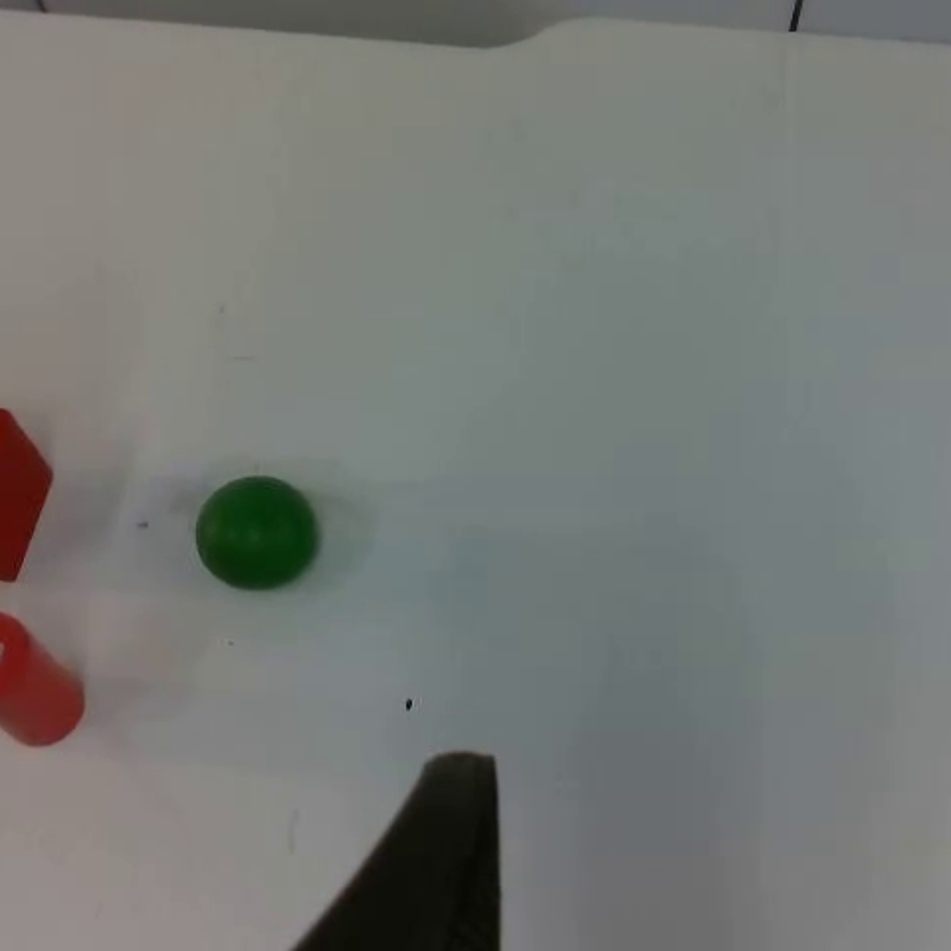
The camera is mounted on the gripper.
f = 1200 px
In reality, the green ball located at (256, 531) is 4.5 cm wide.
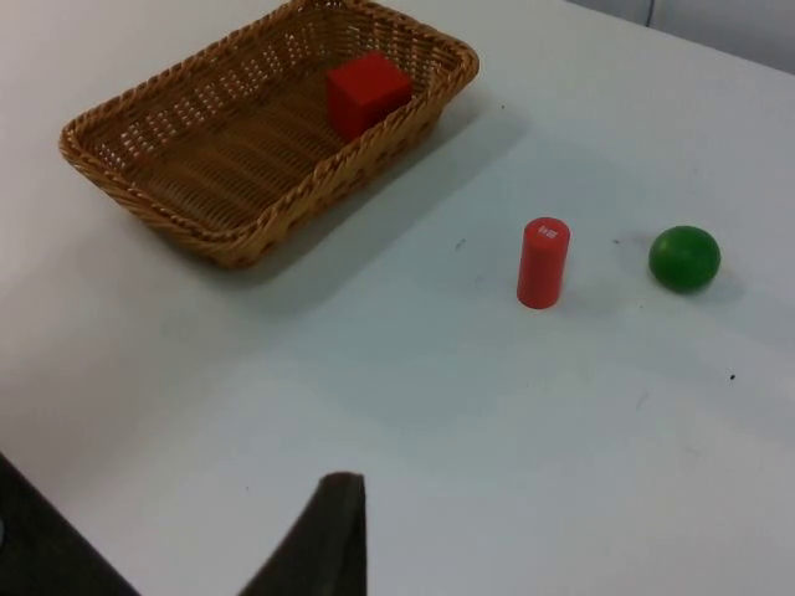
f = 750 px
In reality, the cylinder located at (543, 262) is 2.8 cm wide.
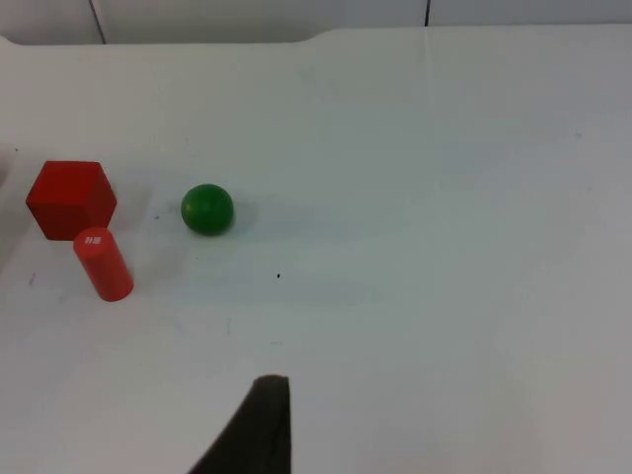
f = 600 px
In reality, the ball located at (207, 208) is 4.3 cm wide.
